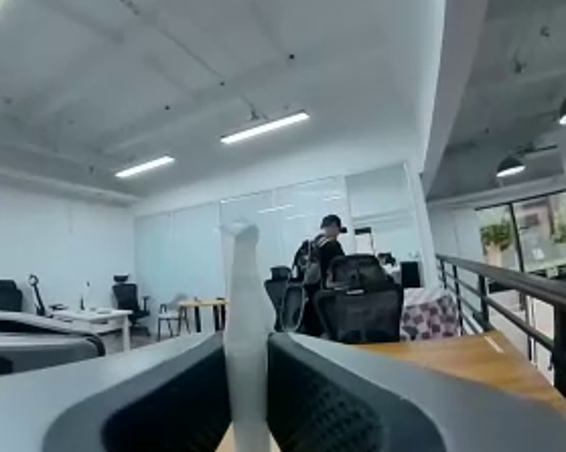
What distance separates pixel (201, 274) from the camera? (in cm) The depth is 528.0 cm.
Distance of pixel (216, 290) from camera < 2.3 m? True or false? False.
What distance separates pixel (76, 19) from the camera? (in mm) The camera is 2320 mm from pixel (76, 19).
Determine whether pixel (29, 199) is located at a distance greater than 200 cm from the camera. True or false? True.
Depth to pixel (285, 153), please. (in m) Close to 4.810 m.
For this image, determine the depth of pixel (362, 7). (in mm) It's 2766 mm away.
